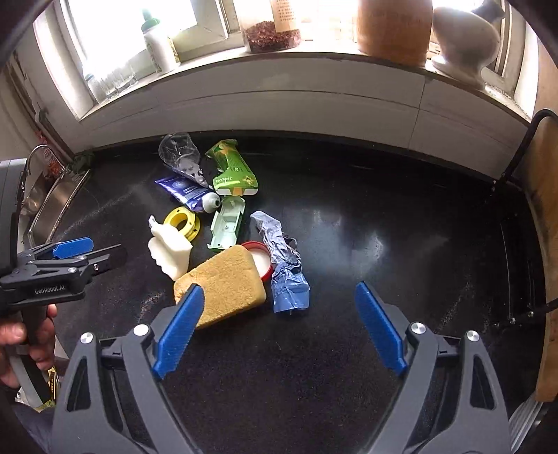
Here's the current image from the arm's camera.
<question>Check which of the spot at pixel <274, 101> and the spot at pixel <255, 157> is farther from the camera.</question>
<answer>The spot at pixel <255, 157></answer>
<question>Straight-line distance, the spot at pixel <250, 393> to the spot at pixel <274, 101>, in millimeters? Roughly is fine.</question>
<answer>376 millimetres</answer>
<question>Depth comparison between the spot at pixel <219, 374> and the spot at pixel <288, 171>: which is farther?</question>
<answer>The spot at pixel <288, 171></answer>
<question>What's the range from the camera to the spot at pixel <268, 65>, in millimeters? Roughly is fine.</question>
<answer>224 millimetres</answer>
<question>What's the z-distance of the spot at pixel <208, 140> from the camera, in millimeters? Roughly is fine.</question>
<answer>361 millimetres</answer>
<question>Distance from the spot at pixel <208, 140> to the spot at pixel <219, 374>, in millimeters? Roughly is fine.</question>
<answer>375 millimetres</answer>
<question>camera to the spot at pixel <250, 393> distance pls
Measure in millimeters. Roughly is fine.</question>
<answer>177 millimetres</answer>
